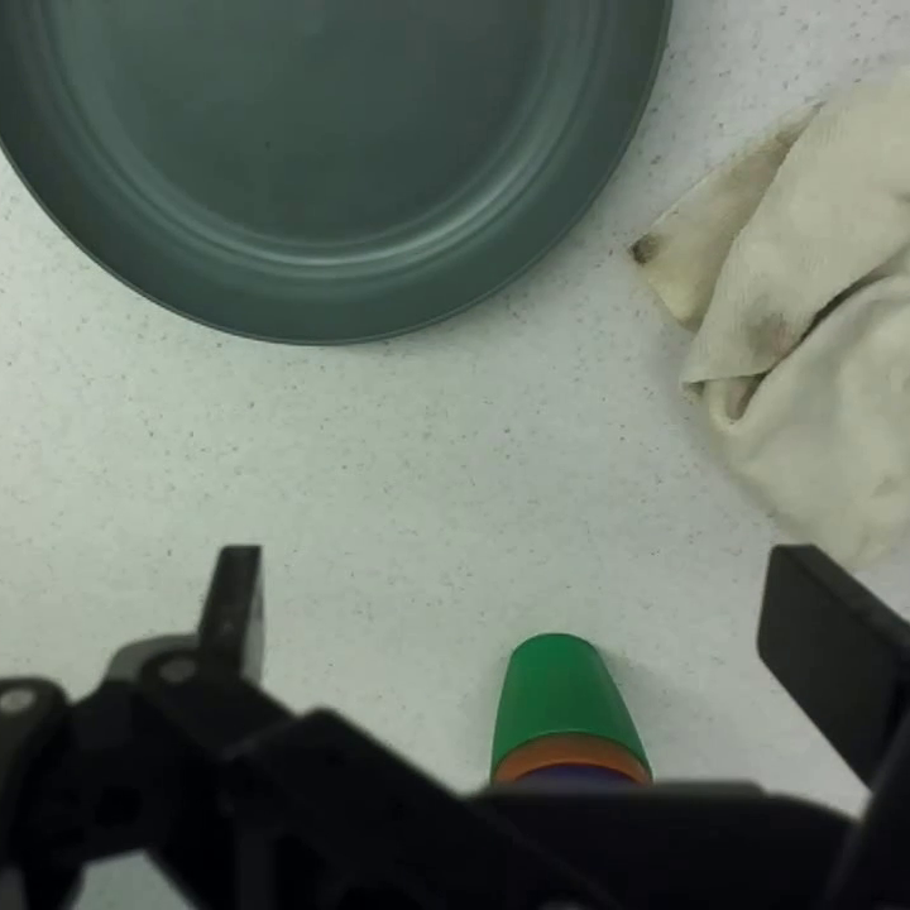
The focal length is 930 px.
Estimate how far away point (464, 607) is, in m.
0.506
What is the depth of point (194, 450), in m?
0.470
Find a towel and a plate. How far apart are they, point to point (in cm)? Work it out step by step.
Towel: pixel (872, 370), depth ≈ 40.3 cm
Plate: pixel (316, 162), depth ≈ 37.8 cm
Difference across the image ≈ 25.5 cm
Depth difference = 40.3 − 37.8 = 2.5 cm
Total distance = √(difference across the image² + depth difference²) = √(25.5² + 2.5²) = 25.6 cm
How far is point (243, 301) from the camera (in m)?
0.399
